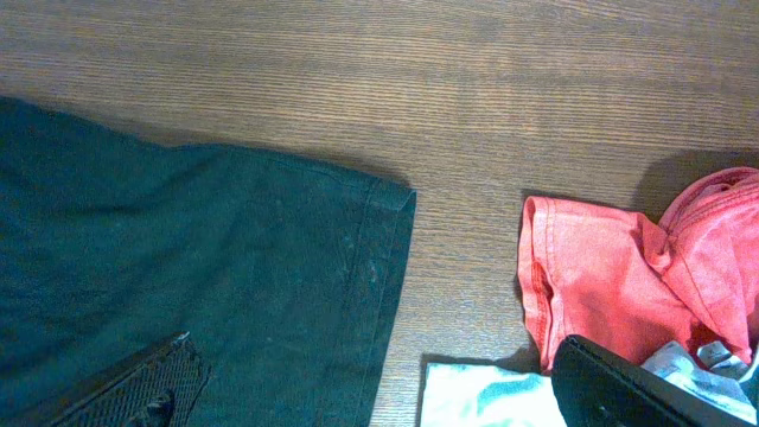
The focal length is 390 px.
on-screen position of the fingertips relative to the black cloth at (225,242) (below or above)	Below
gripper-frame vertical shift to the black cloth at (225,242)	Down by 2.0 inches
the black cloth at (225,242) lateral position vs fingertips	Left by 3.9 inches
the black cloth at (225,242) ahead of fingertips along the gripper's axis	5.7 inches
